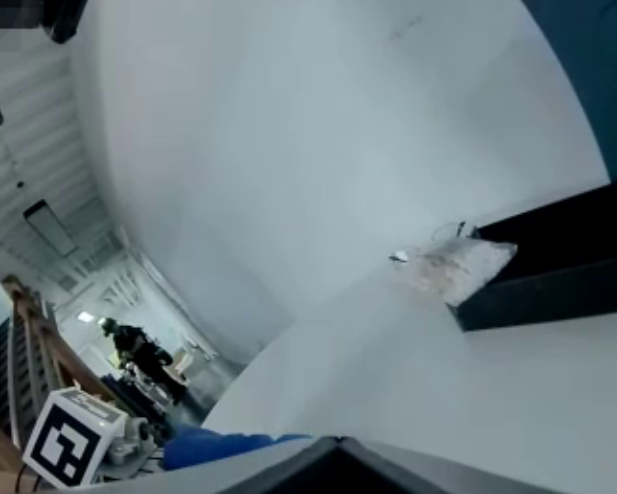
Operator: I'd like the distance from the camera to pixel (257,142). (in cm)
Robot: 74
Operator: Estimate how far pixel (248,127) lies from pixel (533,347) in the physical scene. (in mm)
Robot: 740
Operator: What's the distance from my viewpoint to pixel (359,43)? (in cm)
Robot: 43
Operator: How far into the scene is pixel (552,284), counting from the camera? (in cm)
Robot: 17
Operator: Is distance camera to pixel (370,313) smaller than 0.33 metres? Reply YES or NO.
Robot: NO
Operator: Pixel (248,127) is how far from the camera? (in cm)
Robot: 72
